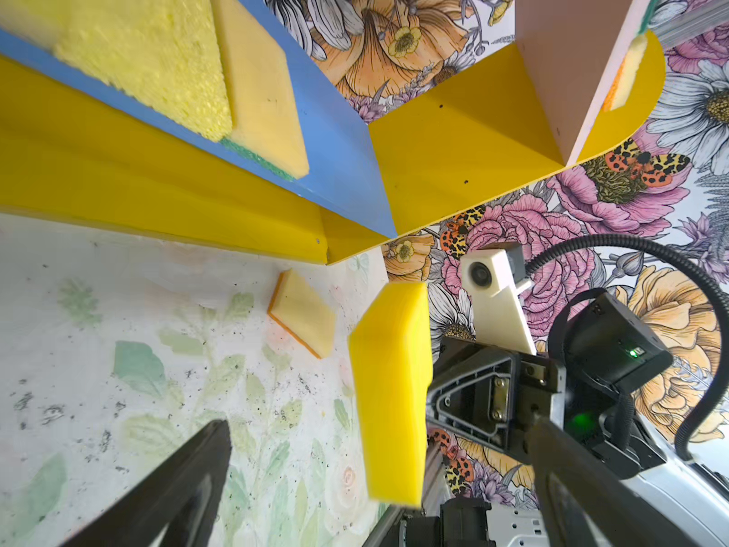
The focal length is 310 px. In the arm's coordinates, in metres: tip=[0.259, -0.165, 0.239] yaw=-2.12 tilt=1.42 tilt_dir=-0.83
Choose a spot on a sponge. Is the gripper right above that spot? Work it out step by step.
Sponge: at (390, 393)
Where the gripper would land: (13, 513)
Gap right in the image ≈ 0.029 m
Gap up in the image ≈ 0.027 m
Image right, in the arm's axes = (cos(yaw), sin(yaw)) = (cos(-2.12), sin(-2.12)) = (-0.522, -0.853)
Image up, in the arm's axes = (-sin(yaw), cos(yaw)) = (0.853, -0.522)
Move = gap right * image right + gap up * image up = 0.029 * (-0.522, -0.853) + 0.027 * (0.853, -0.522) = (0.008, -0.039) m
Target = tip + move = (0.259, -0.165) + (0.008, -0.039) = (0.267, -0.204) m
Length of the move = sqrt(0.008^2 + (-0.039)^2) = 0.040 m
Lined up (within 0.02 m)? 0.040 >= 0.02, so no
